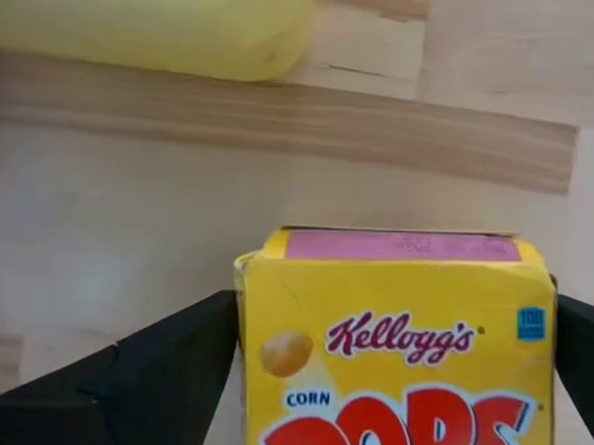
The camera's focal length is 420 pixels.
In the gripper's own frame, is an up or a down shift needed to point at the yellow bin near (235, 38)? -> Up
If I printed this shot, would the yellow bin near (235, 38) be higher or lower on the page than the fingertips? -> Higher
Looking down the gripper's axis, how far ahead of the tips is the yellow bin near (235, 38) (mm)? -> About 47mm
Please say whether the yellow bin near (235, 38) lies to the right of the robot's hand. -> No
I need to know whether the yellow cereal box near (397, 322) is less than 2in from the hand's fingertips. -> Yes
